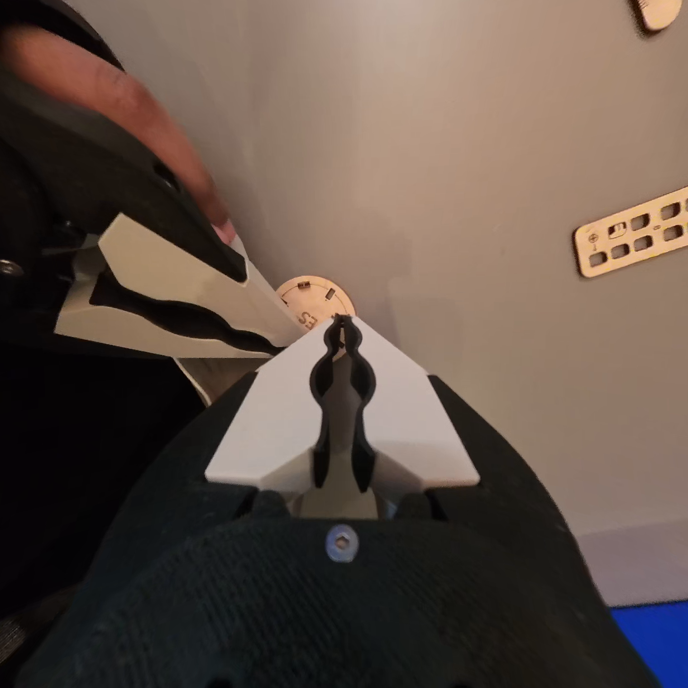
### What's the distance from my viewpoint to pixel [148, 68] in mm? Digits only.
142

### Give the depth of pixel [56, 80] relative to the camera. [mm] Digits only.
77

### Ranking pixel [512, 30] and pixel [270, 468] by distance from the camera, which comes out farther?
pixel [512, 30]

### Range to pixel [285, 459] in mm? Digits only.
67

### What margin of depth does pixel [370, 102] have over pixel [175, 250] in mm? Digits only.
43

